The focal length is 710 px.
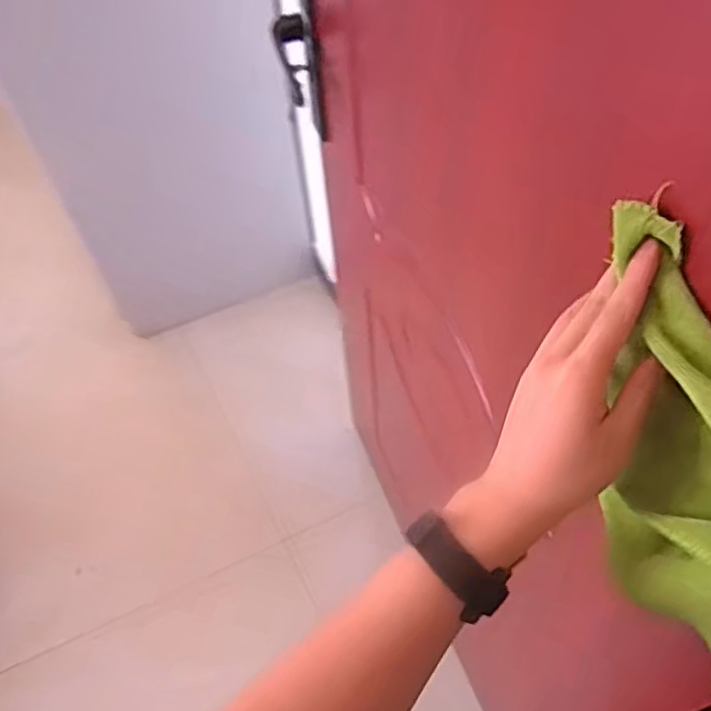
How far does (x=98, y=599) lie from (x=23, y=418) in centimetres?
46.5

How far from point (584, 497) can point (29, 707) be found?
5.556 feet

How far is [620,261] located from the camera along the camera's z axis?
38.2cm

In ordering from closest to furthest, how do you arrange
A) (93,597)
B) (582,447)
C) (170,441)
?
(582,447) → (93,597) → (170,441)

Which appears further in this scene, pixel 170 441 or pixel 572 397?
pixel 170 441

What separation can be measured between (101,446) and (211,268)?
0.531 m

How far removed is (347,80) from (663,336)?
0.626m

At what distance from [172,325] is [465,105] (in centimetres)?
148.9

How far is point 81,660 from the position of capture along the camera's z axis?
164.7 centimetres

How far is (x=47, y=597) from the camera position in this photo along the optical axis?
163.1cm

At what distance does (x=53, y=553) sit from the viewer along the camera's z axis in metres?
1.694

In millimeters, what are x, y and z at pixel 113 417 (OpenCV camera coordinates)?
(-598, 182, 1870)

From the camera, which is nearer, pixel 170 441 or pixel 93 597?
pixel 93 597

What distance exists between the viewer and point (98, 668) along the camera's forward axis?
5.462 feet

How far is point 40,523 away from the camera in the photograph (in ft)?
5.627

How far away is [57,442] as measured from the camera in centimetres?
179.9

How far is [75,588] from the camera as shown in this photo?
163.9cm

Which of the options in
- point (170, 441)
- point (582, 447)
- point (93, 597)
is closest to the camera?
point (582, 447)

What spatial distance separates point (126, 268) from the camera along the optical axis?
186.7 centimetres

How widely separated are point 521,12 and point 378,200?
0.446 metres

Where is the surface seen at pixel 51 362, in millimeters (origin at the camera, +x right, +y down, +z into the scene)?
(-719, 45, 1831)

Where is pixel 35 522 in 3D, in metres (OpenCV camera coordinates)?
(-0.740, 0.412, 1.712)
